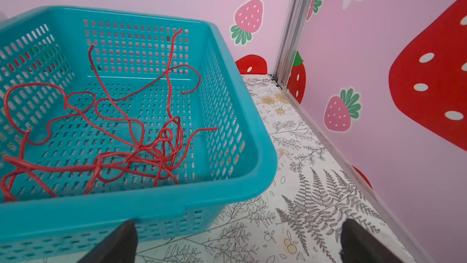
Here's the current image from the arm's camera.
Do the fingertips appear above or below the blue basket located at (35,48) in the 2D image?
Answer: Below.
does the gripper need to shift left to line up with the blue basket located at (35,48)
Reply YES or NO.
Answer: YES.
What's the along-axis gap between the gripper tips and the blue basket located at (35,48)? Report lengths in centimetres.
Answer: 22 centimetres.
